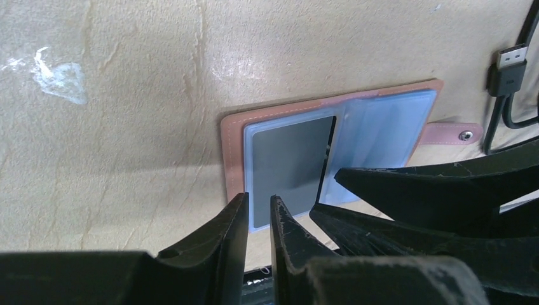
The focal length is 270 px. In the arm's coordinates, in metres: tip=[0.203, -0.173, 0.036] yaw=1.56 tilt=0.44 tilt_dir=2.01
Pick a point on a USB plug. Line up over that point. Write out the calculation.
USB plug: pixel (506, 71)
Going straight down, the gripper lands at: (245, 173)
Gap right in the image ≈ 0.202 m
Gap up in the image ≈ 0.038 m
Image right, in the arm's axes = (cos(yaw), sin(yaw)) = (cos(1.56), sin(1.56)) = (0.011, 1.000)
Image up, in the arm's axes = (-sin(yaw), cos(yaw)) = (-1.000, 0.011)
Move = gap right × image right + gap up × image up = 0.202 × (0.011, 1.000) + 0.038 × (-1.000, 0.011) = (-0.036, 0.202) m
New position = tip + move = (0.203, -0.173) + (-0.036, 0.202) = (0.167, 0.029) m
Length of the move = √((-0.036)² + 0.202²) = 0.205 m
Lined up to begin with (within 0.02 m)? 0.205 ≥ 0.02, so no
